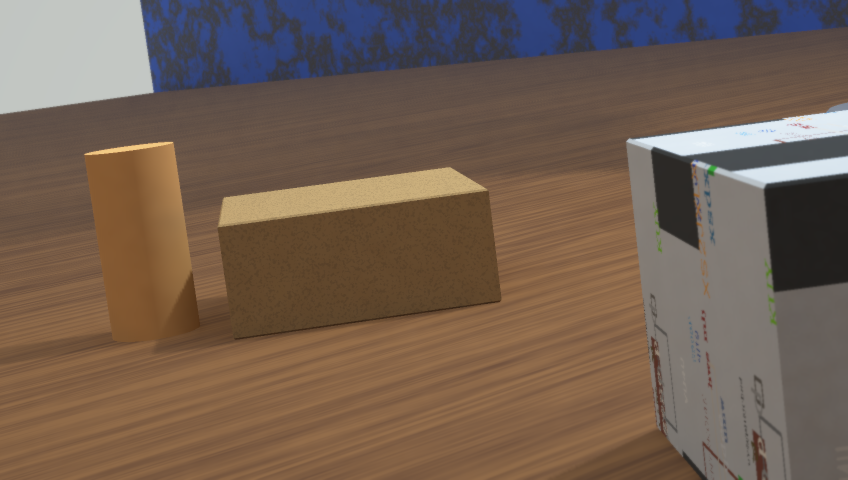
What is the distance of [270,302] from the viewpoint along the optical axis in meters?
0.611

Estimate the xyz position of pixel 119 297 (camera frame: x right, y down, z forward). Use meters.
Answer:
(-0.125, 0.024, 0.635)

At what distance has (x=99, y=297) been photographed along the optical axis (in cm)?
77.1

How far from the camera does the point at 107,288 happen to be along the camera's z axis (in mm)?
640

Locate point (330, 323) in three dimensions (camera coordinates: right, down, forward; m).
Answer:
(-0.037, 0.033, 0.614)

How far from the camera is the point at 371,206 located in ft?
2.003

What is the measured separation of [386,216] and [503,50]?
142.47 inches

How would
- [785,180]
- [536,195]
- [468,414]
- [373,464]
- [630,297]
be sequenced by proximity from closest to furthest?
[785,180] → [373,464] → [468,414] → [630,297] → [536,195]

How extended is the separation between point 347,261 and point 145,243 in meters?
0.085

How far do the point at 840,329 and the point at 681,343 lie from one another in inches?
3.42

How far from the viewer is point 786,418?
0.279 metres

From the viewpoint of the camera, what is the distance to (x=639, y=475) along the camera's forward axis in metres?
0.372

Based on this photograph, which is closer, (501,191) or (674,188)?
(674,188)

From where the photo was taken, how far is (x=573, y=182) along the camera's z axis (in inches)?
40.01

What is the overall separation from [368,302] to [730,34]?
3.108 metres

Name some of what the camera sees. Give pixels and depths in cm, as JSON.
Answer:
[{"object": "cylinder", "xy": [142, 241], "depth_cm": 62.9}]

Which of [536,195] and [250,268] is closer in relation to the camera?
[250,268]

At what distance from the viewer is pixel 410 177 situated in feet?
2.299
